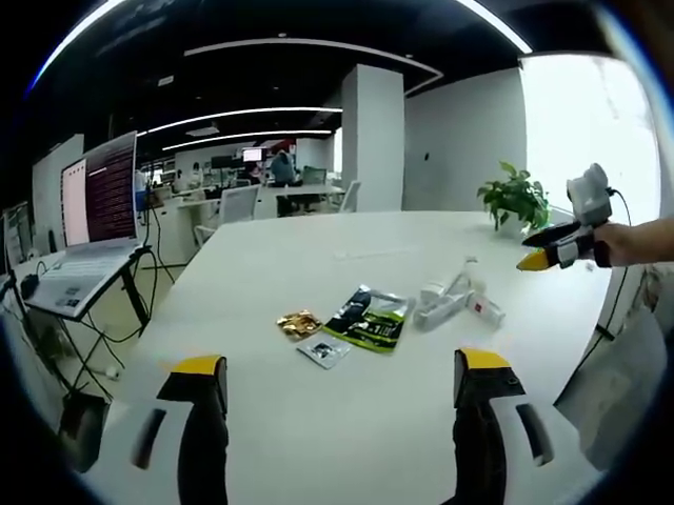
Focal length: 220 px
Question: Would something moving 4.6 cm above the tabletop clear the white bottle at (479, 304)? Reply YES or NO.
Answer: YES.

